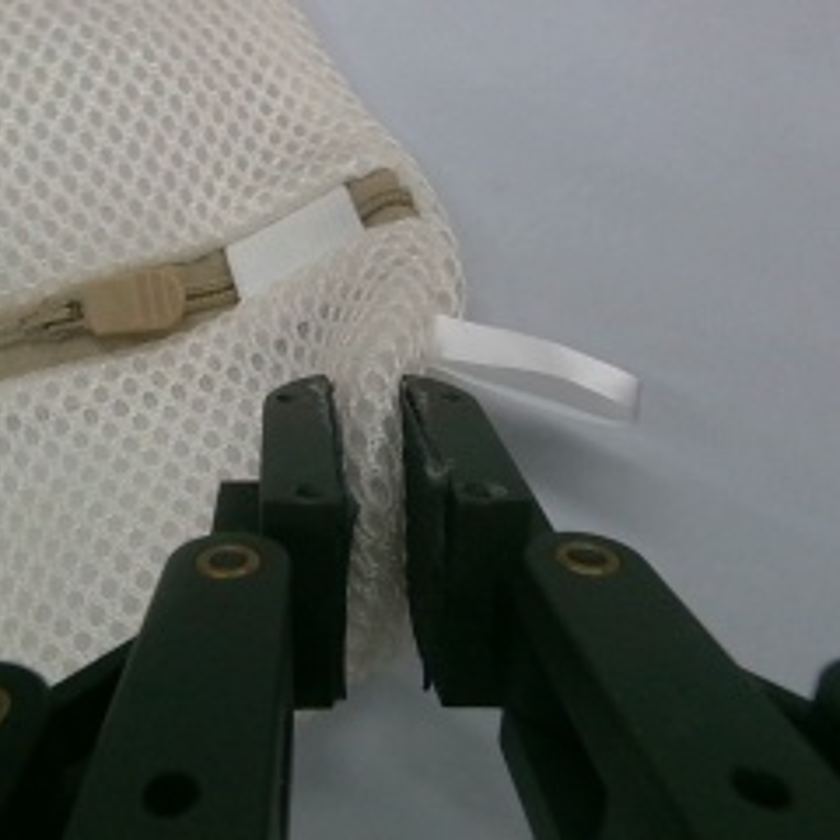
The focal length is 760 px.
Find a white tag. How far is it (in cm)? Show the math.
Position in the image: (320, 229)
Opposite edges: (234, 275), (354, 210)
Size in pixels = sqrt((354 - 234)^2 + (275 - 210)^2) = 136 px
Actual size: about 2.3 cm
Depth = focal length * actual size / size in pixels = 760 * 2.3 / 136 = 12.9 cm
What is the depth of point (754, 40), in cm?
15.2
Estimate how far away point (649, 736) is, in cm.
5.1
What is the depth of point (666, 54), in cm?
15.4
